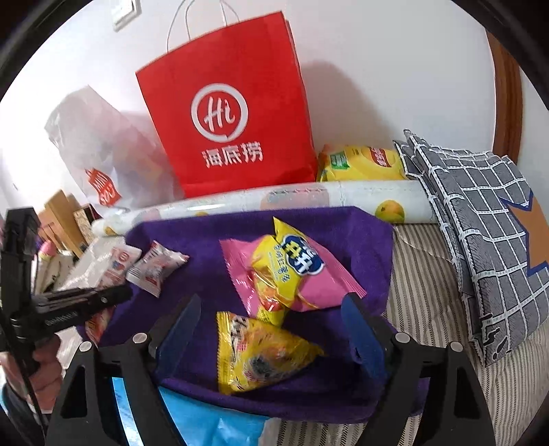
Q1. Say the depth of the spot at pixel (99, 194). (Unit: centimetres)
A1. It's roughly 33.1 centimetres from the lens.

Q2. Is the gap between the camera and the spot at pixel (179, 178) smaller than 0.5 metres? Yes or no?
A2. yes

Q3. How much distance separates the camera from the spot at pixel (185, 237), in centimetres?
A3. Depth: 28.4 centimetres.

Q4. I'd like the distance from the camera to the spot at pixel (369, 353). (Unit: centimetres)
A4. Maybe 7.0 centimetres.

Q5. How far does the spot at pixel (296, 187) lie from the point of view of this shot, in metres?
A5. The spot at pixel (296, 187) sits about 0.257 metres away.

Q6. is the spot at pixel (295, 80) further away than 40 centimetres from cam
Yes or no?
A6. no

